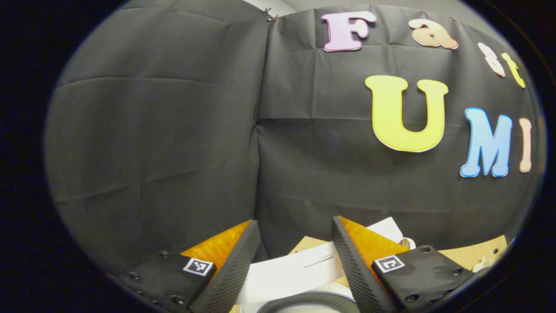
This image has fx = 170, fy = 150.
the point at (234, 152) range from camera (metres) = 0.759
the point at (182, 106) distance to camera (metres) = 0.548
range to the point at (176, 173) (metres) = 0.566
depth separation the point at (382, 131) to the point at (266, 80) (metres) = 0.295
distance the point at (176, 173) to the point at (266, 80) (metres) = 0.681
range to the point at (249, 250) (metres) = 0.117
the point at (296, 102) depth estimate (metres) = 0.721
